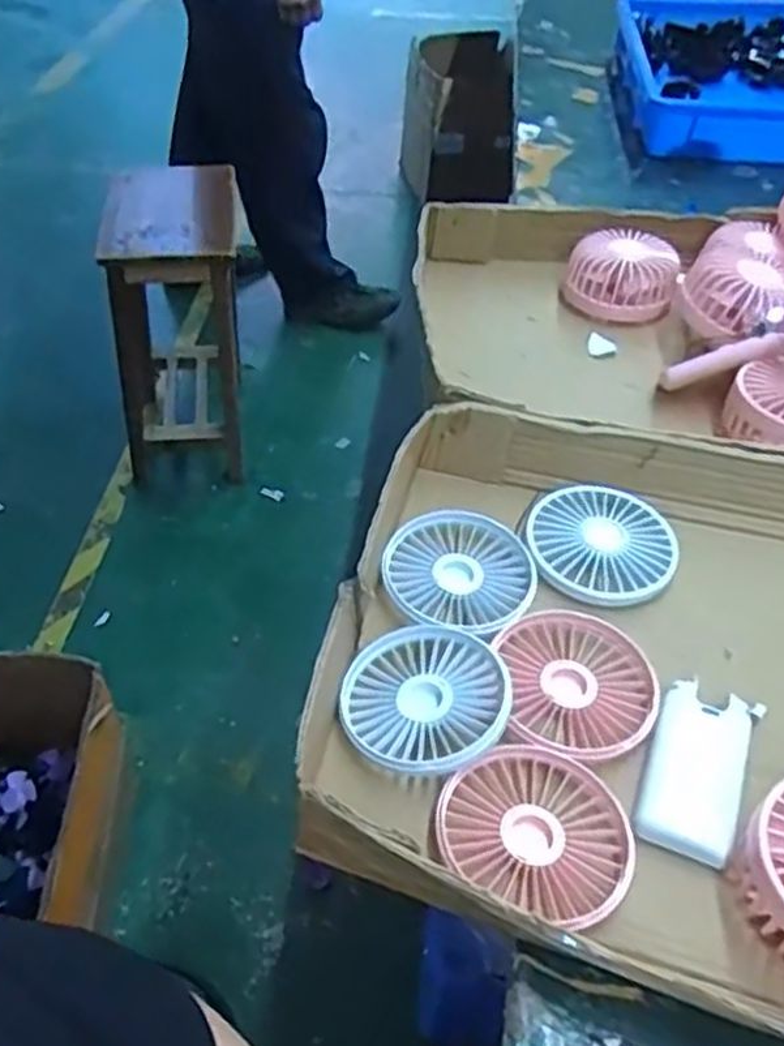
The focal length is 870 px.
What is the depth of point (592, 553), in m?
0.53
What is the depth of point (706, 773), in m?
0.43
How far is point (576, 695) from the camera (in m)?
0.46
